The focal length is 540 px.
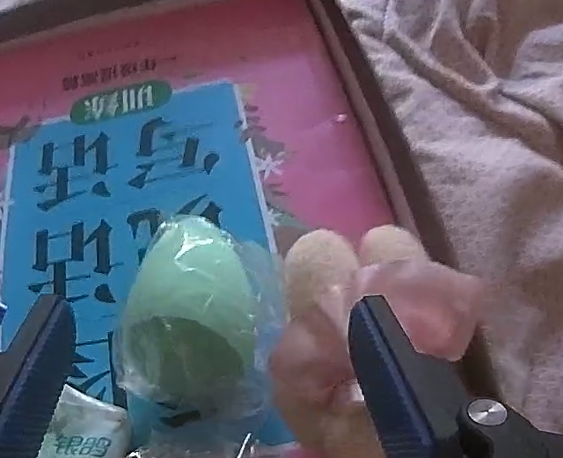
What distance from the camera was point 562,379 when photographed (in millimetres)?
172

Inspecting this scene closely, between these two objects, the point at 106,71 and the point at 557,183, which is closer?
the point at 557,183

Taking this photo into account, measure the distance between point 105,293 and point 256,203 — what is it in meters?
0.069

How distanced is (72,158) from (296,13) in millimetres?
135

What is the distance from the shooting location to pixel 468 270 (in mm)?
176

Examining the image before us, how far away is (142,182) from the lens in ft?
0.735

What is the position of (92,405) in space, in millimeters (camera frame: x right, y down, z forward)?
(-57, 56, 156)

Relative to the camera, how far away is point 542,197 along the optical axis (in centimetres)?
19.6

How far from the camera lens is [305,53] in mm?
254

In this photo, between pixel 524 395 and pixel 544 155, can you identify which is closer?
pixel 524 395

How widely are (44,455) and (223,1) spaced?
0.779 feet

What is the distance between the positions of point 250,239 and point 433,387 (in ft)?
0.416

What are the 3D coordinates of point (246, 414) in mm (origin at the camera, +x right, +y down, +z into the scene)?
(-10, 57, 160)

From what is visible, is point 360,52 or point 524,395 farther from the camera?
point 360,52

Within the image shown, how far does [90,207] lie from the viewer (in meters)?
0.219

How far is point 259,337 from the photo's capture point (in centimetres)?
15.9

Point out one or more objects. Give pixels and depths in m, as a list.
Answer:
- pink-and-cream plush toy (335, 334): 0.144 m
- wrapped green egg-shaped sponge (197, 309): 0.153 m

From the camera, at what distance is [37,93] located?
25.5 centimetres
